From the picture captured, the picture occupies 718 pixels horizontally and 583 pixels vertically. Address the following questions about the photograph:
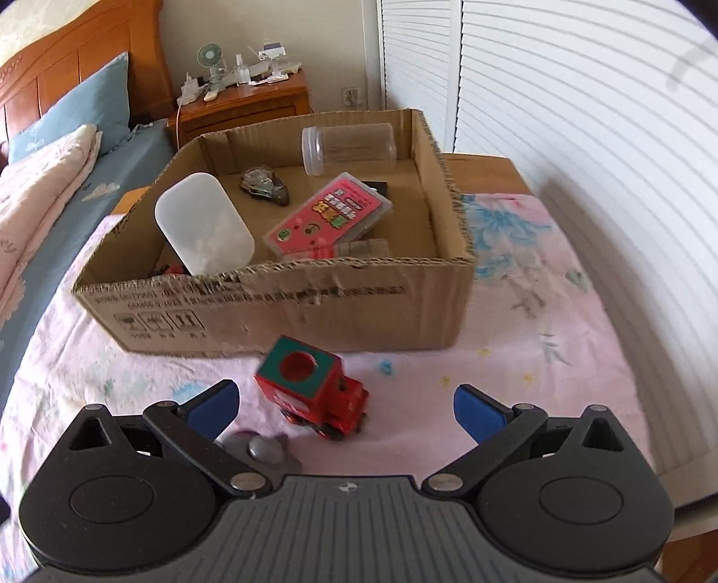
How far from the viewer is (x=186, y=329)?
0.634ft

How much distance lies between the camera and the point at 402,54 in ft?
2.90

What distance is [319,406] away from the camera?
14.9 cm

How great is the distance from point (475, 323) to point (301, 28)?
1.40 metres

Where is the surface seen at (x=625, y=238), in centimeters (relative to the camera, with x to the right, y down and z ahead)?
(32.3, -7.9, 28.0)

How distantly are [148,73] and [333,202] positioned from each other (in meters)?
1.21

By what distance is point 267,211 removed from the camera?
0.30 metres

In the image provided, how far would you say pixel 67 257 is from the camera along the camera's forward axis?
1.613 ft

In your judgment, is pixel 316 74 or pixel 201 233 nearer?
pixel 201 233

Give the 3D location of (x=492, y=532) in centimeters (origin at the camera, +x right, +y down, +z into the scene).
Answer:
(2.3, 3.6, 4.1)

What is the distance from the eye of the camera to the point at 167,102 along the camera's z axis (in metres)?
0.93

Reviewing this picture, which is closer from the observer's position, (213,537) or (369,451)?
(213,537)

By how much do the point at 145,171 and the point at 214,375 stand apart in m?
0.85

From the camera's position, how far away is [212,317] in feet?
0.60

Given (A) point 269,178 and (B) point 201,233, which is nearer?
(B) point 201,233

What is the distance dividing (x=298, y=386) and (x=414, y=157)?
0.29 m

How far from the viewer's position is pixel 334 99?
127.0cm

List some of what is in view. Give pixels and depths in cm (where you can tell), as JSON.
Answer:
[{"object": "cardboard box", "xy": [287, 310], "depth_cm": 17.5}, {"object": "clear jar", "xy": [348, 148]}, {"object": "grey toy animal", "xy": [263, 449], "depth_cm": 14.4}, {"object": "pink case", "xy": [330, 215], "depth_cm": 24.3}, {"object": "red toy train", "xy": [314, 386], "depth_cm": 15.1}, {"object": "medical bottle", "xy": [202, 224], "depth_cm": 17.4}]
